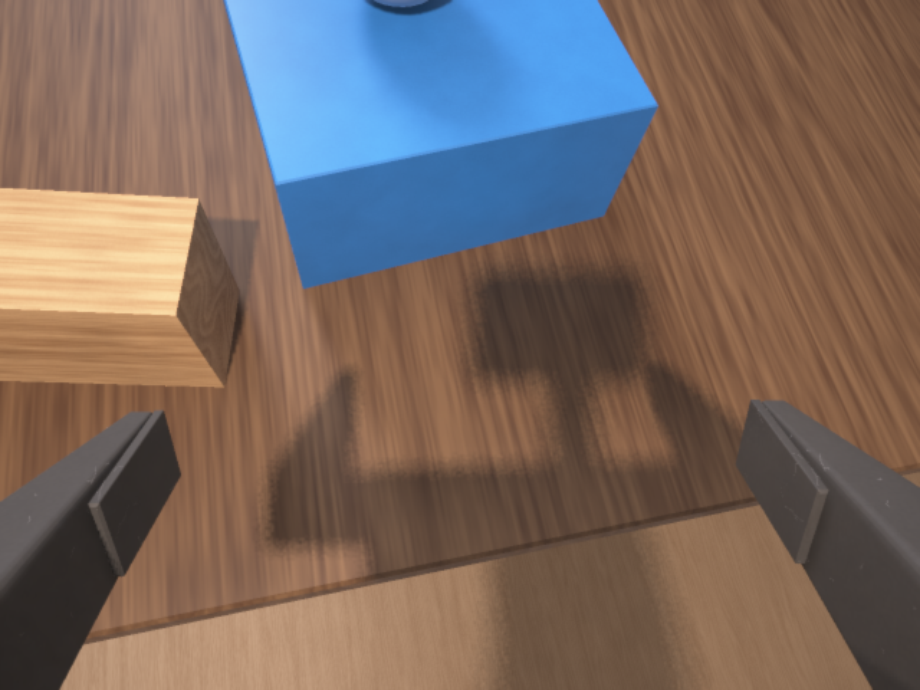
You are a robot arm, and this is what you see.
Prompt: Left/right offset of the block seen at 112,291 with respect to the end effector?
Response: The lateral shift required before the jaws line up with the block seen at 112,291 is 12.2 centimeters to the left.

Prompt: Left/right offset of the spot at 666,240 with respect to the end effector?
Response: The lateral shift required before the jaws line up with the spot at 666,240 is 11.5 centimeters to the right.

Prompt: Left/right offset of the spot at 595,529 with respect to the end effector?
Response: The lateral shift required before the jaws line up with the spot at 595,529 is 6.1 centimeters to the right.

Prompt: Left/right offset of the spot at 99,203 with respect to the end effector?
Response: The lateral shift required before the jaws line up with the spot at 99,203 is 13.4 centimeters to the left.

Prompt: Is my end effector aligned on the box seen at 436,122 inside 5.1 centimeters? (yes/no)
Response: yes

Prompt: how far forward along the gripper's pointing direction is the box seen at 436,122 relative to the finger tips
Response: Measured along the approach axis, the fingertips are short of the box seen at 436,122 by 17.5 centimeters.

